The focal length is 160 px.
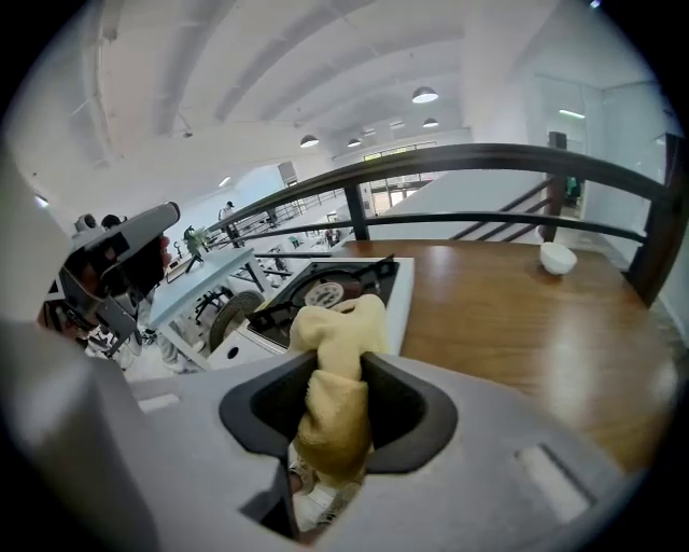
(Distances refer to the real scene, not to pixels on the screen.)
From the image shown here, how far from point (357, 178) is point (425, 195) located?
1.541 meters

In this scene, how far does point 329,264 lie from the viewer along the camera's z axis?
36.3cm

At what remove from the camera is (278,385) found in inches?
2.54

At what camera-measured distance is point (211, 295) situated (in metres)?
2.020

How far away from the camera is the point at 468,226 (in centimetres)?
161.7

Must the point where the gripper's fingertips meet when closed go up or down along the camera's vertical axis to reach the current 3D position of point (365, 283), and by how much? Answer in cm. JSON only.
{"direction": "up", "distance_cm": 3.4}

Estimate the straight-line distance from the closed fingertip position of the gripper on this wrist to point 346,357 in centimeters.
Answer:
1.9

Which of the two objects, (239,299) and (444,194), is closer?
(239,299)

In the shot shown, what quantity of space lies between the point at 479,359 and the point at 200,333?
8.207 feet

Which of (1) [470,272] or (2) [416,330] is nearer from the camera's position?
(2) [416,330]

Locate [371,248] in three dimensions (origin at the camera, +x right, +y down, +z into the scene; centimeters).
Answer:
(10.7, -8.0, 55.7)

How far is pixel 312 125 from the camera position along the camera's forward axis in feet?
14.235

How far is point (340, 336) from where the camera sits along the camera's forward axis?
0.096 metres

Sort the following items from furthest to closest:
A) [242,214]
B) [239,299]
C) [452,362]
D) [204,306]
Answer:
[204,306] → [242,214] → [239,299] → [452,362]

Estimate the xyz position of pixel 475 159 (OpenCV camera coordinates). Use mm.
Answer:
(396, -333, 340)

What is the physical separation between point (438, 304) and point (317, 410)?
293 mm

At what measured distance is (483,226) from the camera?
1490 mm

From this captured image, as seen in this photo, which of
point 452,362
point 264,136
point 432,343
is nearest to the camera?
point 452,362

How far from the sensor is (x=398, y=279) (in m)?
0.255

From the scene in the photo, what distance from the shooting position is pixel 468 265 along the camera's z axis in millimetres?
345

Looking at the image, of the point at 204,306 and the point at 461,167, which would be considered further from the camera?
the point at 204,306

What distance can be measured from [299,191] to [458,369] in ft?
2.760

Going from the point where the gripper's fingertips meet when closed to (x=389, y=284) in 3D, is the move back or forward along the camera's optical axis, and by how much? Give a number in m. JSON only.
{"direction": "forward", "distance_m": 0.146}

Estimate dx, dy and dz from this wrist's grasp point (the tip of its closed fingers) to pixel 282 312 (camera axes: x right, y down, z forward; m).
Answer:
(-0.092, 0.016, 0.155)

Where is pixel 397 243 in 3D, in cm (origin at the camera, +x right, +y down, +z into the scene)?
(19.5, -9.8, 53.9)

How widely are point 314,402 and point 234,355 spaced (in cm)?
20.2

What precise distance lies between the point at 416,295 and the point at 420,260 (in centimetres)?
14.5
